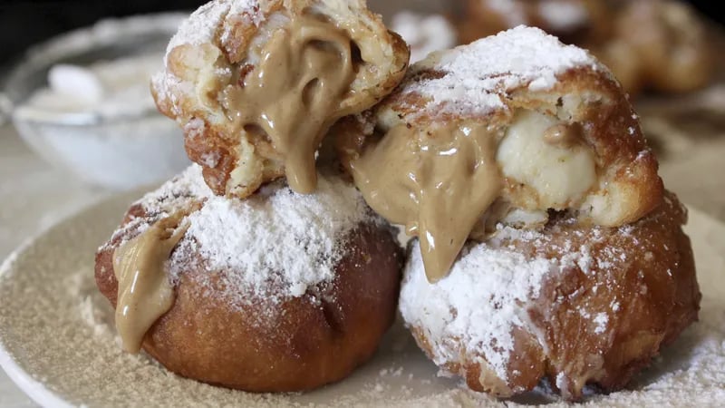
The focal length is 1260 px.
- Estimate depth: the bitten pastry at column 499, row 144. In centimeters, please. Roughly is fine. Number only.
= 32
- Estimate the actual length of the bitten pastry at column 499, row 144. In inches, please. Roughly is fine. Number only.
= 3
